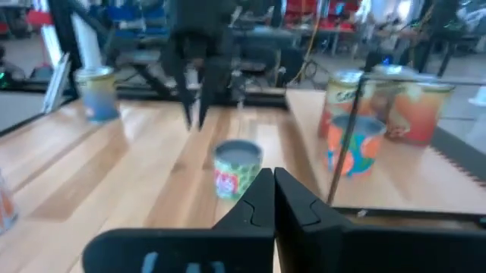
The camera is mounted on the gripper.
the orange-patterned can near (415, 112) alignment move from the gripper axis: right by 25cm / down by 4cm
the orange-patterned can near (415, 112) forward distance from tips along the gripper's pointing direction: 27cm
